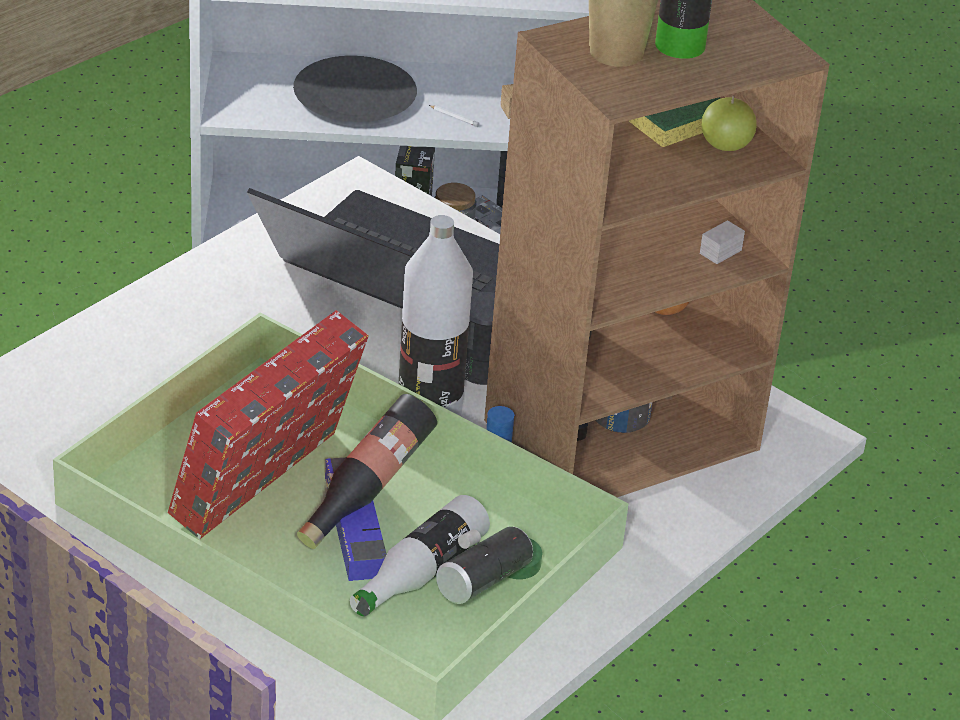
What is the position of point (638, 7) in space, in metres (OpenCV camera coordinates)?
(0.182, -0.404, 2.787)

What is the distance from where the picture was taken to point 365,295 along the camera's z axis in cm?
346.5

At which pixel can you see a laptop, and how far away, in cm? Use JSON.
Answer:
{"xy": [362, 251], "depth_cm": 332.7}

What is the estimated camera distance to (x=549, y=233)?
2.955m

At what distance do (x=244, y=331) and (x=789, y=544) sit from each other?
5.197ft

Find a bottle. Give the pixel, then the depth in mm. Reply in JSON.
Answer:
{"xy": [436, 318], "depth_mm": 3121}

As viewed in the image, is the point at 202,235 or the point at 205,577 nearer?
the point at 205,577

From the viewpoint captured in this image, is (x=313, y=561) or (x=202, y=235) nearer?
(x=313, y=561)

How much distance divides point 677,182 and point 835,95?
115.75 inches

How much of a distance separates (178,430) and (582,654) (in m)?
0.643

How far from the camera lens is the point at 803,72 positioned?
2866 mm

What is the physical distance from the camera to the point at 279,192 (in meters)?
4.786

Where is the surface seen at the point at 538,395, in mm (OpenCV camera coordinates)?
(75, 45, 3099)

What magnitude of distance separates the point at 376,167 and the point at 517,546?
3.084ft

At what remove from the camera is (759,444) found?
3.246 metres

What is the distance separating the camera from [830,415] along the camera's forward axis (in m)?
4.830

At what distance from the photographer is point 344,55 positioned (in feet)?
15.269

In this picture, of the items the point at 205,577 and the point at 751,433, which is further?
the point at 751,433

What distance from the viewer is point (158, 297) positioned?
3430 millimetres
